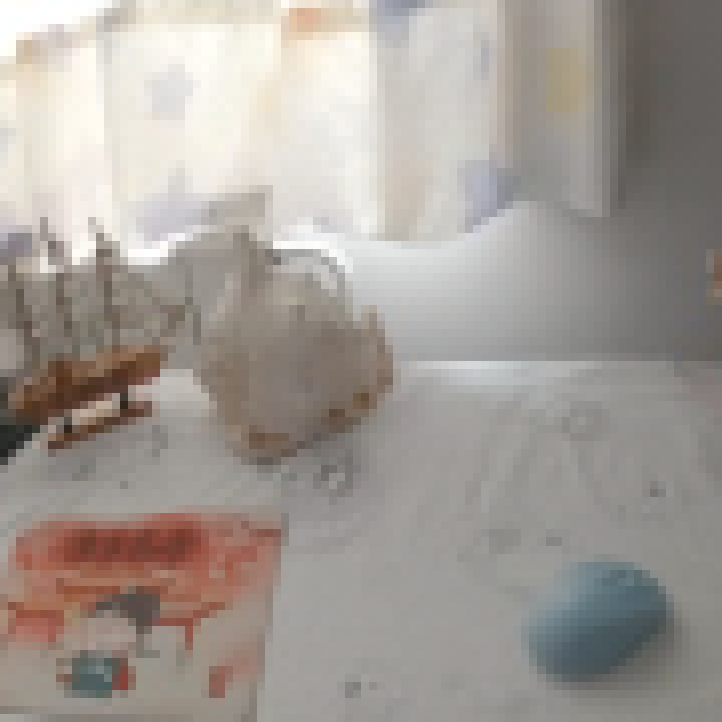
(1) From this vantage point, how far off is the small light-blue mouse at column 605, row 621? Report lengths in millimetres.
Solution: 381
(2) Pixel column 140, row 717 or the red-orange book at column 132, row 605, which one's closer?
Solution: pixel column 140, row 717
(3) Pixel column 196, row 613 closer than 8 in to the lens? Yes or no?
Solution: no
